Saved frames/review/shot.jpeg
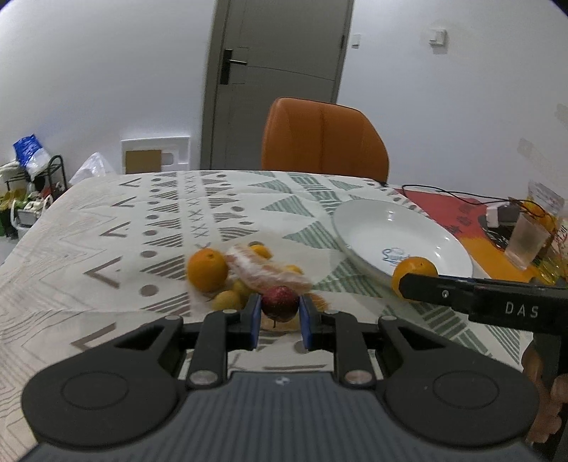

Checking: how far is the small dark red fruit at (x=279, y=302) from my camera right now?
14 cm, roughly.
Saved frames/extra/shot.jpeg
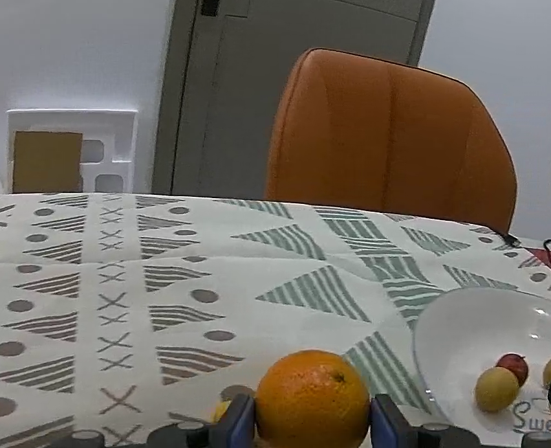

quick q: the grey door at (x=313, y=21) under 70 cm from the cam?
No.
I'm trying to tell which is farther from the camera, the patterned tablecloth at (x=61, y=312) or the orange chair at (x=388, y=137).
Probably the orange chair.
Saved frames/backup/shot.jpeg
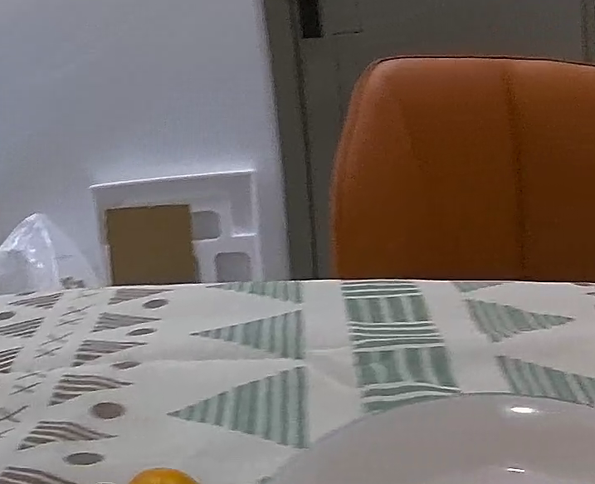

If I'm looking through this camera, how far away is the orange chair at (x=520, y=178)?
Estimated at 71 cm.
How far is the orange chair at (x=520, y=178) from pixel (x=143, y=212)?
Estimated: 119 cm.
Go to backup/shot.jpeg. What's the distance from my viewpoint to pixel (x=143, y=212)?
Estimated at 168 cm.
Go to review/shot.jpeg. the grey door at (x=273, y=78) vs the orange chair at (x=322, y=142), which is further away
That's the grey door.
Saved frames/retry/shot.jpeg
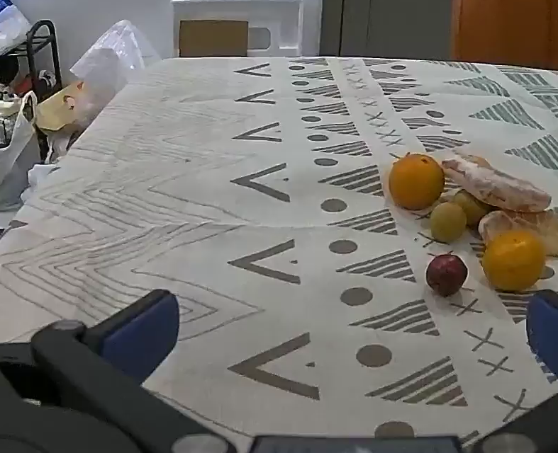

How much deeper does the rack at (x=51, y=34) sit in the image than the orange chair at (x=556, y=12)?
Around 90 cm deeper.
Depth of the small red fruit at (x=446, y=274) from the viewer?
The small red fruit at (x=446, y=274) sits about 30 cm away.
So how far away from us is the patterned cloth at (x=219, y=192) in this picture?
The patterned cloth at (x=219, y=192) sits about 39 cm away.
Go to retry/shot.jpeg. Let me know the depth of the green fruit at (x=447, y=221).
It's about 34 cm away.
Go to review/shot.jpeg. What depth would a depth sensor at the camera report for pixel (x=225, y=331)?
The camera is 9 cm from pixel (x=225, y=331).
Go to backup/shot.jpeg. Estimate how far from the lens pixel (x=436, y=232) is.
It's 66 cm away.
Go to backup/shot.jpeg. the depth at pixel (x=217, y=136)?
Looks like 166 cm.
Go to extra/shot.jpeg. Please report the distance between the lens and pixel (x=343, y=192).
Approximately 74 cm.
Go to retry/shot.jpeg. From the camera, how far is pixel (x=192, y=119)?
About 50 cm from the camera.
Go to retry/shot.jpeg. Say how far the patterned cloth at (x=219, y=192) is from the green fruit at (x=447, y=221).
They're about 16 cm apart.
